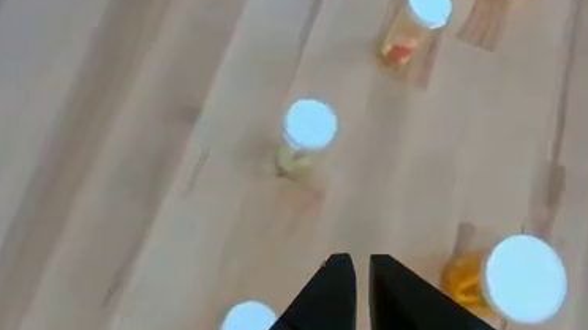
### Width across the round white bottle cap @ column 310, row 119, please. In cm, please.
2.8 cm

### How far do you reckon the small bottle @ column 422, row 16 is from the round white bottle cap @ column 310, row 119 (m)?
0.094 m

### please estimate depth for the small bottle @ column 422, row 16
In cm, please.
29.1 cm

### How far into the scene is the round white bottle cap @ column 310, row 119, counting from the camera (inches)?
10.3 in

